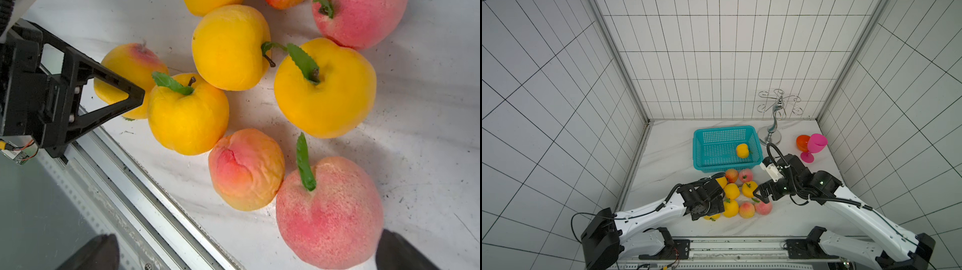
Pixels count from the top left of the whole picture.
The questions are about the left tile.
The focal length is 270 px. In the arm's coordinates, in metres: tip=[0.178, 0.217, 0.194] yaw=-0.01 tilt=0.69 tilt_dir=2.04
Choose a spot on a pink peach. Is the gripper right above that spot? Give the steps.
Pink peach: pixel (329, 213)
Spot straight below the gripper: (303, 188)
Offset right in the picture ≈ 0.019 m
Offset up in the picture ≈ -0.011 m
Picture right, in the arm's axes = (cos(yaw), sin(yaw)) = (cos(-0.01), sin(-0.01)) = (1.000, -0.010)
Picture up, in the arm's axes = (-sin(yaw), cos(yaw)) = (0.010, 1.000)
Move = offset right × picture right + offset up × picture up = 0.019 × (1.000, -0.010) + (-0.011) × (0.010, 1.000) = (0.019, -0.011) m
Goal = tip + move = (0.178, 0.217) + (0.019, -0.011) = (0.197, 0.206) m
Distance to move = √(0.019² + (-0.011)²) = 0.022 m
Lined up (within 0.02 m)? 0.022 ≥ 0.02, so no
